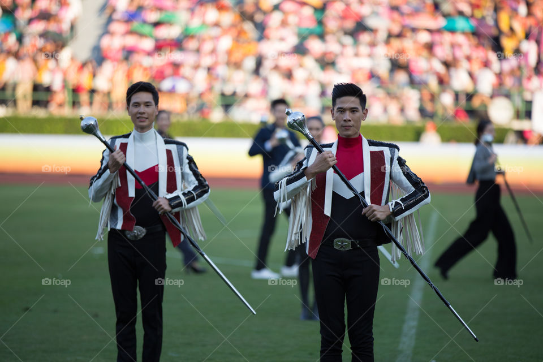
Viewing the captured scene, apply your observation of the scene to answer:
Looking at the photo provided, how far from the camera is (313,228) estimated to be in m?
7.47

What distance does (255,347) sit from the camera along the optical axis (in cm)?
1044

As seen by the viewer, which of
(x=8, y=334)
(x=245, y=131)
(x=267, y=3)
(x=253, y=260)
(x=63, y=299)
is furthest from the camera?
(x=267, y=3)

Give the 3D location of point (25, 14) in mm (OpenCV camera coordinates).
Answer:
(-8176, -5510, 44937)

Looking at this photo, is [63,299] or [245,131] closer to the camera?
[63,299]

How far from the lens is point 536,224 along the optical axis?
24281mm

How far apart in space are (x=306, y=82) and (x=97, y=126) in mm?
34248

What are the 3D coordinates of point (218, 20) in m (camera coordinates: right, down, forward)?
(-1.75, -5.26, 44.44)

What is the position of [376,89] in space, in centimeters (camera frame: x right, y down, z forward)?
(323, -280, 4150)

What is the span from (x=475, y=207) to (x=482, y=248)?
4.33 metres

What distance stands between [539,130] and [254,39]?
394 inches

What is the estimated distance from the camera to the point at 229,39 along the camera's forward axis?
43.4 metres

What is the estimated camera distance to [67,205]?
27.7 meters

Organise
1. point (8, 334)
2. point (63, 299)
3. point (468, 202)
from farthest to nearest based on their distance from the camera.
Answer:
1. point (468, 202)
2. point (63, 299)
3. point (8, 334)

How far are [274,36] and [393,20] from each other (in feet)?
13.0

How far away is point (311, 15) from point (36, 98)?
9.64m

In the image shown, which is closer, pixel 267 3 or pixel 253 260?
pixel 253 260

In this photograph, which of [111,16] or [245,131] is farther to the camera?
[111,16]

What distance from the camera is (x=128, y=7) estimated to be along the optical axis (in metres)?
46.5

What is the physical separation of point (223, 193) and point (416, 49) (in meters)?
13.2

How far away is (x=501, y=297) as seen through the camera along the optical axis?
548 inches

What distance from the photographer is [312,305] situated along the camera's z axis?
12516 millimetres

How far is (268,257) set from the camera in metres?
18.3
